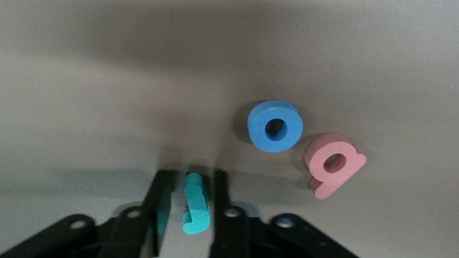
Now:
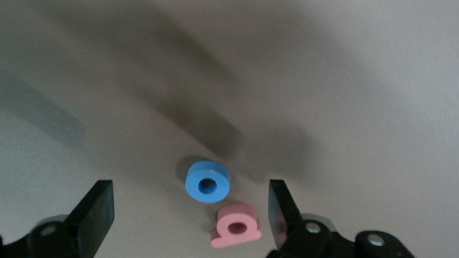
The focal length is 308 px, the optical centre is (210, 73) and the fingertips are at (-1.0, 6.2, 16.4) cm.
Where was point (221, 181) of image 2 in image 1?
[289, 116]
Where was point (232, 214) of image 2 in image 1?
[320, 150]
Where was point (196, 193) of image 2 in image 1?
[268, 144]
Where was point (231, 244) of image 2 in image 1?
[338, 185]
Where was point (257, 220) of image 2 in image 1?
[352, 143]
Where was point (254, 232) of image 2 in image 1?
[356, 158]
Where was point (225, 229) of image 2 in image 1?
[323, 172]
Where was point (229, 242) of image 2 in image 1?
[334, 184]
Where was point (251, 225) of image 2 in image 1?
[348, 152]
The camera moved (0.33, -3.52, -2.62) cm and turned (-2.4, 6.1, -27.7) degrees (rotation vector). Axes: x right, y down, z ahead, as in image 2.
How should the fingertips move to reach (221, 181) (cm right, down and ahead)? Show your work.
Same point in image 1: (289, 116)
Lens distortion: small
Corrected for the turn = (289, 116) rotated by (2.4, -6.1, 27.7) degrees = (231, 126)
Disparity in y = 126 - 181 = -55 px
Pixels from centre = 126 - 73 = 53 px
Depth = (focal length * move down - pixels from centre * move ahead) / disparity = (308 * (-3.52) - 53 * (-2.62)) / (-55) = (-1084.16 - (-138.86)) / (-55) = -945.3 / (-55) = 17.2 cm
Right of the camera = (x - centre x) * depth / focal length = (221 - 210) * 17.2 / 308 = 0.6 cm
Down from the camera = (y - centre y) * depth / focal length = (181 - 73) * 17.2 / 308 = 6.0 cm
Offset = (right, down, depth) - fingertips = (0.6, 6.0, 17.2) - (-1.0, 6.2, 16.4) = (1.6, -0.2, 0.8) cm
Between the fingers? maybe
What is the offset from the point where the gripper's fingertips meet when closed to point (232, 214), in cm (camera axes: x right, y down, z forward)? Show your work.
Same point in image 1: (320, 150)
Lens distortion: small
Corrected for the turn = (320, 150) rotated by (2.4, -6.1, 27.7) degrees = (241, 168)
Disparity in y = 168 - 214 = -46 px
Pixels from centre = 168 - 73 = 95 px
Depth = (focal length * move down - pixels from centre * move ahead) / disparity = (308 * (-3.52) - 95 * (-2.62)) / (-46) = (-1084.16 - (-248.9)) / (-46) = -835.26 / (-46) = 18.2 cm
Right of the camera = (x - centre x) * depth / focal length = (232 - 210) * 18.2 / 308 = 1.3 cm
Down from the camera = (y - centre y) * depth / focal length = (214 - 73) * 18.2 / 308 = 8.3 cm
Offset = (right, down, depth) - fingertips = (1.3, 8.3, 18.2) - (-1.0, 6.2, 16.4) = (2.3, 2.1, 1.8) cm
Between the fingers? no
